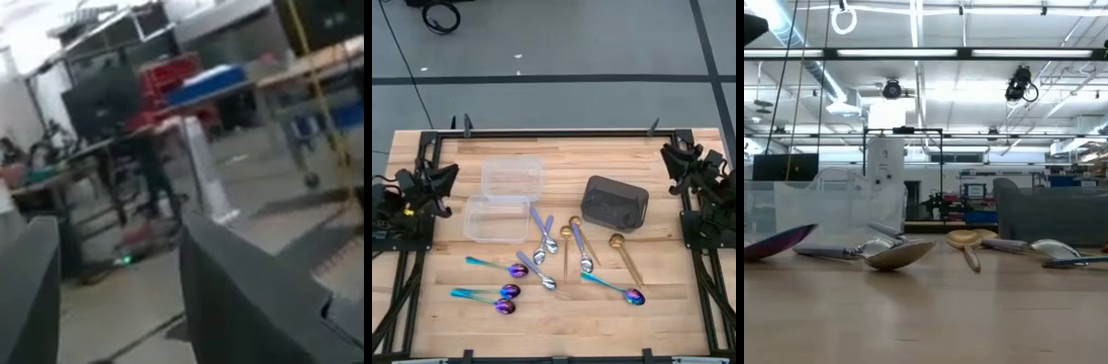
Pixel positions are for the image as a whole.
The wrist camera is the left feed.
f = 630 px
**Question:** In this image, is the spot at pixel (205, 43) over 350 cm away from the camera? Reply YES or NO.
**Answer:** YES.

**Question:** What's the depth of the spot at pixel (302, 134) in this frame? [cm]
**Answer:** 567 cm.

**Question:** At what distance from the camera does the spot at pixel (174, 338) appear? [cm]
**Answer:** 339 cm.

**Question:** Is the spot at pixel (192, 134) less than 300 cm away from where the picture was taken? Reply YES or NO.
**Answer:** NO.

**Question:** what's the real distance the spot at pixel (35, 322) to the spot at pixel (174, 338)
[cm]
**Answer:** 341 cm.

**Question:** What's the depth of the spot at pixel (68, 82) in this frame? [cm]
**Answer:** 569 cm.

